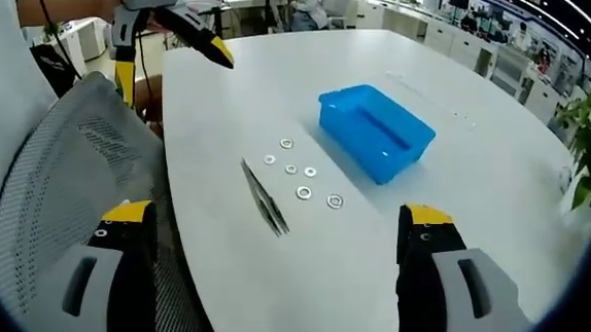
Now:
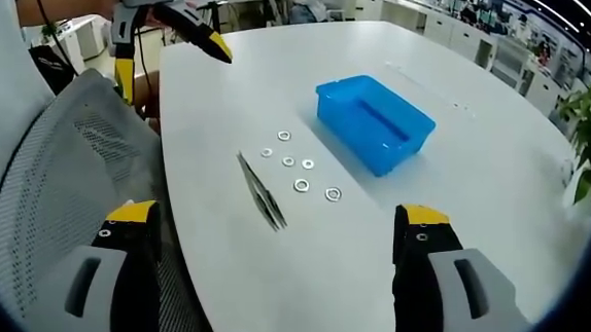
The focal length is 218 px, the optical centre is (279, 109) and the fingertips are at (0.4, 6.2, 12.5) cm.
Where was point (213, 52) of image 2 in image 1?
[215, 58]
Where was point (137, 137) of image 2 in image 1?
[138, 139]
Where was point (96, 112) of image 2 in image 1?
[99, 115]
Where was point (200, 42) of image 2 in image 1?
[201, 47]
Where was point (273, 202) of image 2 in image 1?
[275, 209]
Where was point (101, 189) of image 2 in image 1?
[104, 192]
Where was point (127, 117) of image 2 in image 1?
[127, 120]
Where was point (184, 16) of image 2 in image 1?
[186, 21]
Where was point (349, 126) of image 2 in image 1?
[351, 135]
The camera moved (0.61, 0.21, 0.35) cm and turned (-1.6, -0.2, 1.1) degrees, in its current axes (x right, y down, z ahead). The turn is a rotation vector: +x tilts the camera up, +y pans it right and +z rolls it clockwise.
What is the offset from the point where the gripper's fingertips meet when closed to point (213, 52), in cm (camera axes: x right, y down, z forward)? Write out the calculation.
Same point in image 1: (215, 58)
Lens distortion: small
Corrected for the turn = (215, 58) rotated by (1.6, 0.2, -1.1) degrees = (214, 53)
Disparity in x = 214 - 213 = 1 px, too small to triangulate
Depth by eye ≈ 28.1 cm
Right of the camera ≈ -9.0 cm
Down from the camera ≈ -7.7 cm
Offset = (right, down, depth) - fingertips = (-9.0, -7.7, 28.1) - (0.4, 6.2, 12.5) = (-9.4, -13.9, 15.6) cm
Between the fingers? no
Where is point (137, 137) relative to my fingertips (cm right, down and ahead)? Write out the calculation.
Same point in image 1: (138, 139)
Lens distortion: too large to triangulate
Depth by eye ≈ 27.1 cm
Right of the camera ≈ -20.9 cm
Down from the camera ≈ 4.1 cm
Offset = (right, down, depth) - fingertips = (-20.9, 4.1, 27.1) - (0.4, 6.2, 12.5) = (-21.3, -2.1, 14.6) cm
Between the fingers? no
